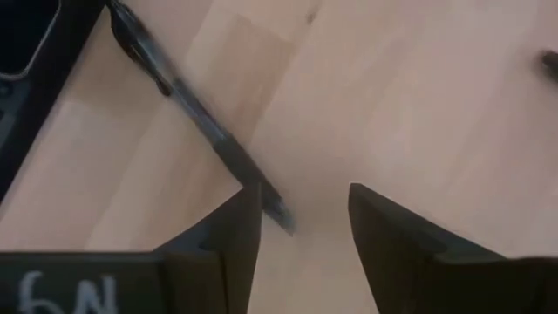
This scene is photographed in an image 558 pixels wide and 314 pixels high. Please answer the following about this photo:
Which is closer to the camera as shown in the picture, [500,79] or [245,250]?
[245,250]

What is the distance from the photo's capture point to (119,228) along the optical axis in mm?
137

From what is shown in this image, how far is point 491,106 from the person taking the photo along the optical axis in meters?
0.14

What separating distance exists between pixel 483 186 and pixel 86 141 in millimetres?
194

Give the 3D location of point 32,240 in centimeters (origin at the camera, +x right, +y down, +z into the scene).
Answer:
(-12.0, 4.1, 13.7)

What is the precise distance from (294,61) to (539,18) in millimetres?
119

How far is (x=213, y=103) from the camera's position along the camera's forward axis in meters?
0.14

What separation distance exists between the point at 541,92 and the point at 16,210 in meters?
0.26

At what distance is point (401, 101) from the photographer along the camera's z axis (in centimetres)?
13.5

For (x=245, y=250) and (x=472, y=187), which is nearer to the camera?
(x=245, y=250)

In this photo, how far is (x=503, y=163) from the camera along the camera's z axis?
0.446ft

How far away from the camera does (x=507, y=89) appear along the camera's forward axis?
0.444 feet

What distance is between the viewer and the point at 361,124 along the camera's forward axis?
136 millimetres

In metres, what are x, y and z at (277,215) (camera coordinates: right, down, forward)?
(0.000, 0.029, 0.136)

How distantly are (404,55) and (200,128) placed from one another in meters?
0.10

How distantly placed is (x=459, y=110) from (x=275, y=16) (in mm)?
100

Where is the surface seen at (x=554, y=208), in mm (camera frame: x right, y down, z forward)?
(134, 25, 136)

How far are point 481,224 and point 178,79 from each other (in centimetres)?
16.3

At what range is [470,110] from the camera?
136 mm

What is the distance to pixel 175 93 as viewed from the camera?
135 millimetres

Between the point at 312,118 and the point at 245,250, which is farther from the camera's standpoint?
the point at 312,118
